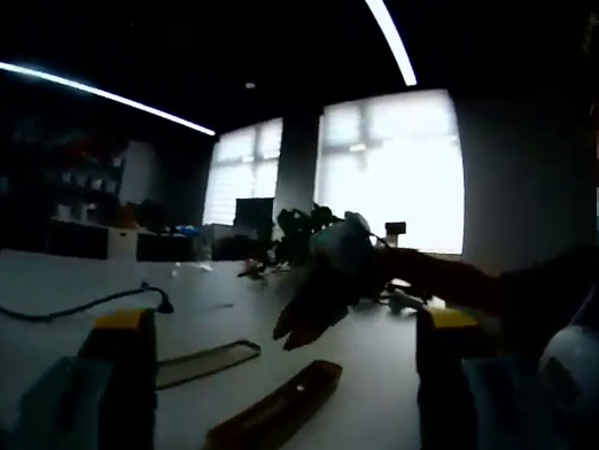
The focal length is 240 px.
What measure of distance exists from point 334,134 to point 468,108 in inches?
68.31

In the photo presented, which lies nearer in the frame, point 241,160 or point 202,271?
point 202,271

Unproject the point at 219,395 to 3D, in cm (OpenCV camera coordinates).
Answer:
(-10.0, 22.9, 24.6)

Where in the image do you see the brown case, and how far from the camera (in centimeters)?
(274, 410), 23.0 centimeters

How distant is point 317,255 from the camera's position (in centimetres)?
32.2

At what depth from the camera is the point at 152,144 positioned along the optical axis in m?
4.285

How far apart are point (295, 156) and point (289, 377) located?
119.95 inches

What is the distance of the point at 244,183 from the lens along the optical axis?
12.211ft

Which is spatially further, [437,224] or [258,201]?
[258,201]

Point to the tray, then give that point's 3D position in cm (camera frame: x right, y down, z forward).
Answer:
(205,362), at (-14.7, 22.6, 32.1)

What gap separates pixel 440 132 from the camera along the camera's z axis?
212.1 cm

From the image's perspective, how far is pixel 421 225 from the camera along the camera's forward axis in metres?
2.240

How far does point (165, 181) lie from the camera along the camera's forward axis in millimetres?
4603

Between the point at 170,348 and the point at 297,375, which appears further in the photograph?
the point at 170,348

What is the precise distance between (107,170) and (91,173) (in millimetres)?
369

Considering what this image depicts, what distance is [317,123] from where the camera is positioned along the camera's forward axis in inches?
117.82

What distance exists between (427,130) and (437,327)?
2.729m

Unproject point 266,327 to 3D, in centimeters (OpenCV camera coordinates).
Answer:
(-7.3, 24.0, 51.8)

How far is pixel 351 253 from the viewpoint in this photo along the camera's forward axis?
0.296 m

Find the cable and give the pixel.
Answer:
[85,305]
